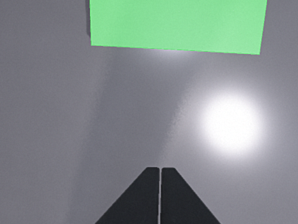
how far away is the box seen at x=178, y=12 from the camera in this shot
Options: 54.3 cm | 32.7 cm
32.7 cm
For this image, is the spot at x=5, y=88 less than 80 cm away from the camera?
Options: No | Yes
Yes
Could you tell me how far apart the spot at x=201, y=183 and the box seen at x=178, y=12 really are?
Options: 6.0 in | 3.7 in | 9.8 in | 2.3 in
9.8 in
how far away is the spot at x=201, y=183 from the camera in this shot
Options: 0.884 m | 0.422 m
0.422 m
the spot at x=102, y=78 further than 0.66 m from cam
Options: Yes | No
No
